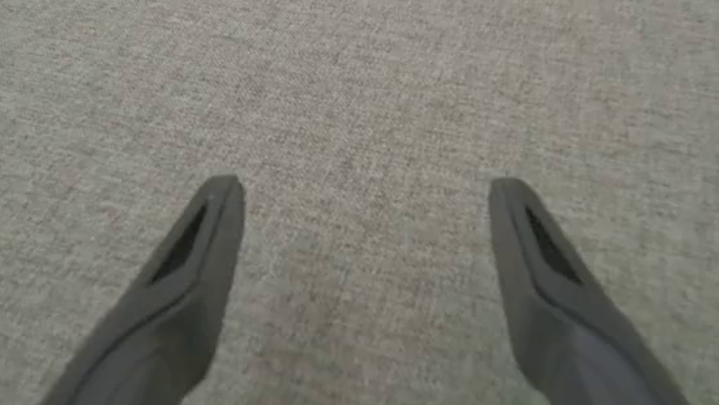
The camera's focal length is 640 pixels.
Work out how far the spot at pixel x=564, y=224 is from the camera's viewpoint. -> 0.124 m
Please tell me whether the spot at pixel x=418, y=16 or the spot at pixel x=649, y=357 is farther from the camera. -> The spot at pixel x=418, y=16
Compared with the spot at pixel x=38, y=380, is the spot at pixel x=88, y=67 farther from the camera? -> Yes
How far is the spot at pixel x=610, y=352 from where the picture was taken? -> 0.076 m
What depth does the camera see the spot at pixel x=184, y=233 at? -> 0.095 m
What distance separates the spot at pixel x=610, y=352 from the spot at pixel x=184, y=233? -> 0.059 m
